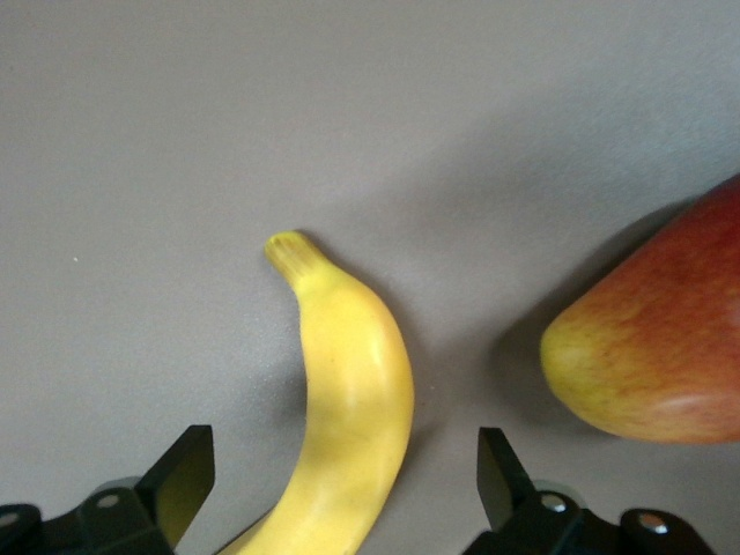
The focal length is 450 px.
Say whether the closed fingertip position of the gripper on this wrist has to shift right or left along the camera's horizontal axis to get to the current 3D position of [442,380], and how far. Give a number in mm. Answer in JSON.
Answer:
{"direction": "right", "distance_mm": 38}

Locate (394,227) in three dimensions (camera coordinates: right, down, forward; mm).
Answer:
(9, -22, 181)

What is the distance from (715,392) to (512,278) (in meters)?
0.074

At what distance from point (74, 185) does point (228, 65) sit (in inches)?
3.55

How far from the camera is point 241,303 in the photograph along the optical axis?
0.193 meters

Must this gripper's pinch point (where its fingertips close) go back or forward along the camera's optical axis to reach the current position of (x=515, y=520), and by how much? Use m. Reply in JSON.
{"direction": "back", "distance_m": 0.067}

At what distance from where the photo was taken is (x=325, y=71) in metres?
0.182

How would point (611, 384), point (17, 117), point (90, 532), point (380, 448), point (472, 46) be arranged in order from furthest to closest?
point (17, 117) > point (472, 46) > point (380, 448) > point (611, 384) > point (90, 532)

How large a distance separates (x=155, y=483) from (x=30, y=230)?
159 mm

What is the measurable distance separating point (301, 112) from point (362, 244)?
0.060 metres

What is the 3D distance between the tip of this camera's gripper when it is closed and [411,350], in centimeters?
4.7

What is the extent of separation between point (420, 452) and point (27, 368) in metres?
0.188

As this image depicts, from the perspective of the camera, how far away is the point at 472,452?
0.591 ft

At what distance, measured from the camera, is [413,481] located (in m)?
0.185

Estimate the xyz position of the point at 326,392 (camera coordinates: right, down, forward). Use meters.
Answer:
(-0.016, 0.038, 0.156)

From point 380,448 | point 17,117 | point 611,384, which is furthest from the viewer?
point 17,117

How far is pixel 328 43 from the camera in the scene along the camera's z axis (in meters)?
0.182

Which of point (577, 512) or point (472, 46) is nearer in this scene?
point (577, 512)

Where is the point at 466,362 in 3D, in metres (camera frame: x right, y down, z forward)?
(0.037, 0.032, 0.179)

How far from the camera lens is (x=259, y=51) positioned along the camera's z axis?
0.612ft

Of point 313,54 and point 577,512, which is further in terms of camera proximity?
point 313,54

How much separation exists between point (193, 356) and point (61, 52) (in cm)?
15.0

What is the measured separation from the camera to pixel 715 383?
116 millimetres

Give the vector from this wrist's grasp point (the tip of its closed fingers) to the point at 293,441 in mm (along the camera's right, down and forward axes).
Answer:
(-24, 6, 27)

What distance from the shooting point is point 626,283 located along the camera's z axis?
133 mm

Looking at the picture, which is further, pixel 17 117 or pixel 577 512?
pixel 17 117

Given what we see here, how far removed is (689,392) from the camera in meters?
0.119
